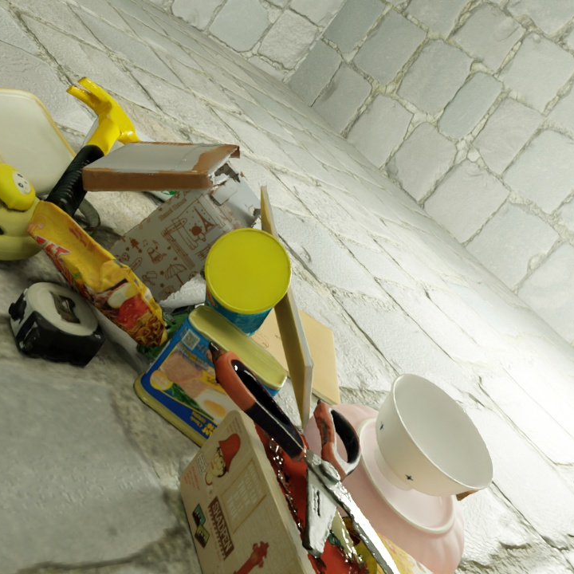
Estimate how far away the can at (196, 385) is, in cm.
61.4
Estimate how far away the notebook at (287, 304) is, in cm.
73.5
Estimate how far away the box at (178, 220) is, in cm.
77.0
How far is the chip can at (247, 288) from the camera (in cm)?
69.5
